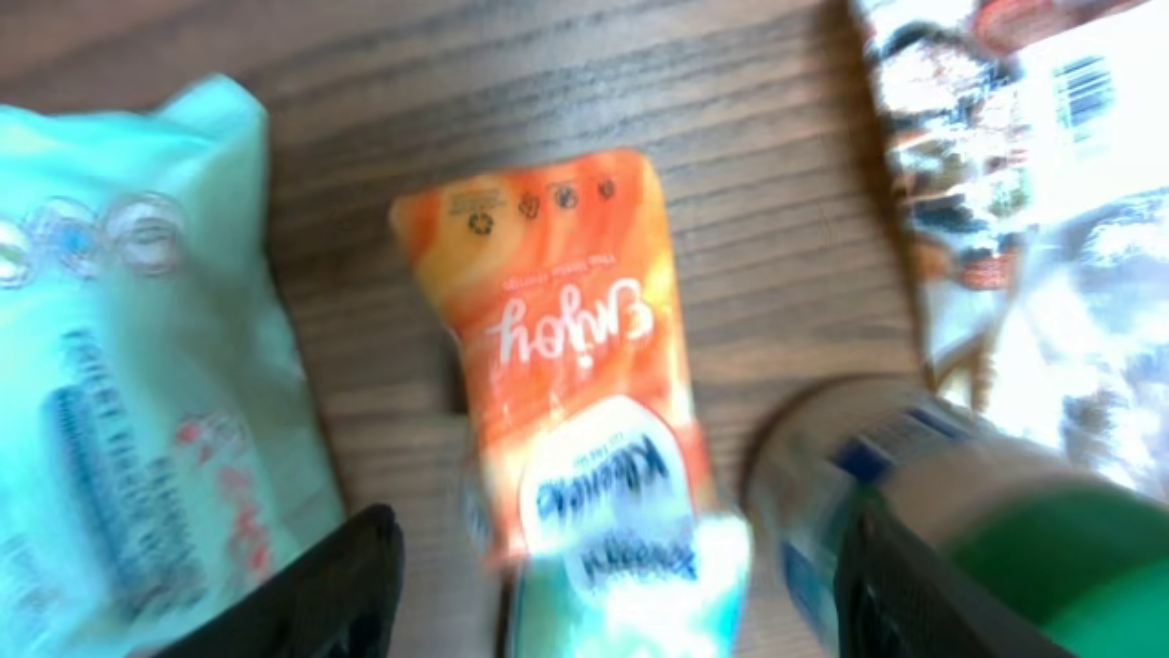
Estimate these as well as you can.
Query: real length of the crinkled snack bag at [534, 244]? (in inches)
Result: 2.8 in
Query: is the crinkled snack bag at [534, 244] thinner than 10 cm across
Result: yes
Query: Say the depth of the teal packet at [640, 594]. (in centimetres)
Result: 13.5 cm
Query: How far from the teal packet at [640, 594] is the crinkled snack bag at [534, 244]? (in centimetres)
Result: 8.3 cm
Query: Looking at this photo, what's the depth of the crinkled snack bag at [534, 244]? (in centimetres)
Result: 11.0 cm
